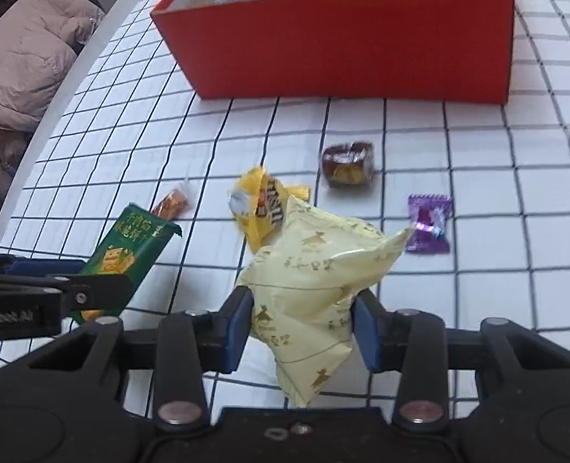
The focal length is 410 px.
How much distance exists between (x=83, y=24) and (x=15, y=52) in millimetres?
224

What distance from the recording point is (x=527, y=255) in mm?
224

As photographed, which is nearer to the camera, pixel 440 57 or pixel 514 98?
pixel 440 57

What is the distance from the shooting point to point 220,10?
27.1cm

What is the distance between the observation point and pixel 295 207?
0.502 feet

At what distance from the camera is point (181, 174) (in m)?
0.346

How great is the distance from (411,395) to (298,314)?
7.1 centimetres

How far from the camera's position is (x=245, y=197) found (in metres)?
0.267

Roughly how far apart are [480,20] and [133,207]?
0.832ft

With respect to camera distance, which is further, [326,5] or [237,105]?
[237,105]

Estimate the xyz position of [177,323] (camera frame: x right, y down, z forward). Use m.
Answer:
(-0.026, 0.023, 0.095)

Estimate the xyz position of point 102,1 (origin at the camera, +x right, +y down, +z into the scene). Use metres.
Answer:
(-0.675, -0.812, 1.205)

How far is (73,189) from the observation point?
1.275 ft

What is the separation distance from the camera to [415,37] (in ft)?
0.810

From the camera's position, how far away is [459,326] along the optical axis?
21.9 cm

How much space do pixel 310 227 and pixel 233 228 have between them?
0.165 metres

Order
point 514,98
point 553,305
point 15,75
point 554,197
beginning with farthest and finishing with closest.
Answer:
point 15,75 > point 514,98 > point 554,197 > point 553,305
